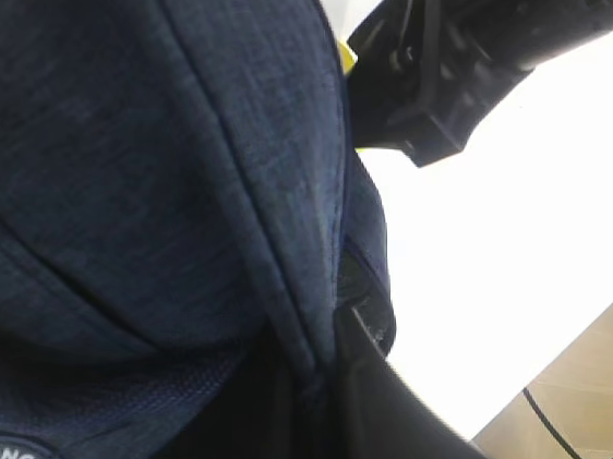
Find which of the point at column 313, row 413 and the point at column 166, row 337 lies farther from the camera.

point at column 166, row 337

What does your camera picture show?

A dark navy fabric item, which looks like a bag, fills much of the view, with a black gripper part at the upper right and a white surface behind.

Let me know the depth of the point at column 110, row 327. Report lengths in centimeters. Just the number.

12.6

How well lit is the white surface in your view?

It is very bright and looks overexposed, with almost no detail visible.

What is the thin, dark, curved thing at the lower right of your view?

It looks like a cable or cord.

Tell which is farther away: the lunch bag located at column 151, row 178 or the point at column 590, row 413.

point at column 590, row 413

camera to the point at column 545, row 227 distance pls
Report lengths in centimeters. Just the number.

37.3

